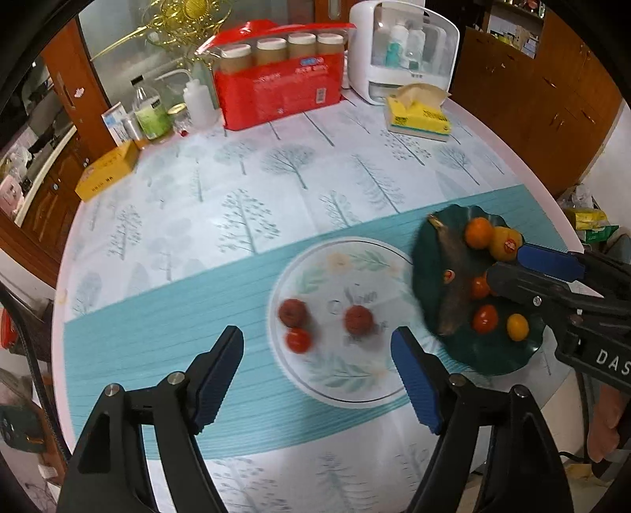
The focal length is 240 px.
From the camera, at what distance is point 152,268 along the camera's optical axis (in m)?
0.29

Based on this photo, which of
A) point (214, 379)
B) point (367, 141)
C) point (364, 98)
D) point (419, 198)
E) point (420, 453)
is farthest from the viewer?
point (364, 98)

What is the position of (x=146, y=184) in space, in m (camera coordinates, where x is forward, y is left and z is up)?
(0.383, 0.338, 0.168)

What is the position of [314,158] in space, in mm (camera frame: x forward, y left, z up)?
(383, -1, 186)

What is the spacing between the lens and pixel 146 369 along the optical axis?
0.23 metres

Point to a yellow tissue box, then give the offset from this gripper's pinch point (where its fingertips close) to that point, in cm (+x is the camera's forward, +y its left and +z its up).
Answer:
[418, 115], offset (24.7, -20.6, 33.6)

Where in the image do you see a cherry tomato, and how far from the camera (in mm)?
(299, 340), 228 mm

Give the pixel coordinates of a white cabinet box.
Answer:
[402, 51]

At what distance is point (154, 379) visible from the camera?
224 mm

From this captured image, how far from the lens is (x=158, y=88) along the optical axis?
13.93 inches

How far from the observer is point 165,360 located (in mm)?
236

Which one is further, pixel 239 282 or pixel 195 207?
pixel 195 207

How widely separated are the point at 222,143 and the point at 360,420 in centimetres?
51.7

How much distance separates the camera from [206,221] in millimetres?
326

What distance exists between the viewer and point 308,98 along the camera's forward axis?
435 mm

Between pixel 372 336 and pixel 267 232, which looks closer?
pixel 372 336

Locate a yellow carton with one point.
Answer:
(107, 172)

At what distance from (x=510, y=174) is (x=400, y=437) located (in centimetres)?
55.4

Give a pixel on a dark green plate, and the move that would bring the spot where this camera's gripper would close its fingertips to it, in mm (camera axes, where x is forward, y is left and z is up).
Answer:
[430,241], offset (145, -144, 67)

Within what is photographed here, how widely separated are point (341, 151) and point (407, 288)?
0.27 m

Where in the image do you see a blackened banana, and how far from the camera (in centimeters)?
(457, 279), 23.8 centimeters

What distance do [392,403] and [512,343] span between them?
175 mm

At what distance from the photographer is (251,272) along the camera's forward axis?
28.8cm
